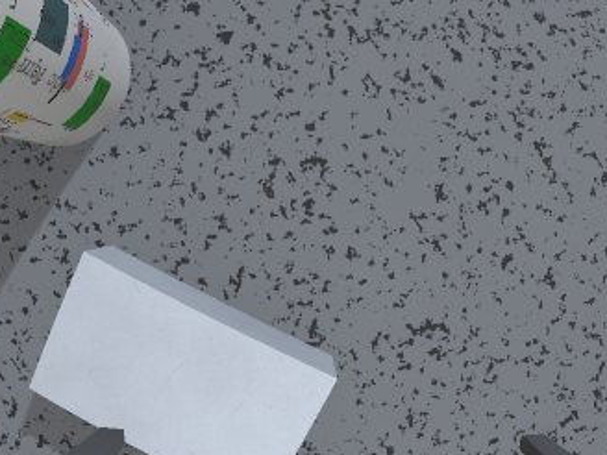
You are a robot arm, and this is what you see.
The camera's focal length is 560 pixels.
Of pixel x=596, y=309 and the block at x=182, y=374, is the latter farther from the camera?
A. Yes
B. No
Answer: B. No
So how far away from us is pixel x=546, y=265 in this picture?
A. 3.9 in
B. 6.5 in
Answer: B. 6.5 in
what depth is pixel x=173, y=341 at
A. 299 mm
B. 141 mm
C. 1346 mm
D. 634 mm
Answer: B. 141 mm
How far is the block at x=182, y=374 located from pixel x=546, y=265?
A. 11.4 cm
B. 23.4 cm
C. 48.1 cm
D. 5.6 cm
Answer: A. 11.4 cm
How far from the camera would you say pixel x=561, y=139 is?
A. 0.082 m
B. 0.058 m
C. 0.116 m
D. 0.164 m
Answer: D. 0.164 m
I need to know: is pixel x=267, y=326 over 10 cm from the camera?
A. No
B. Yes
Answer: B. Yes
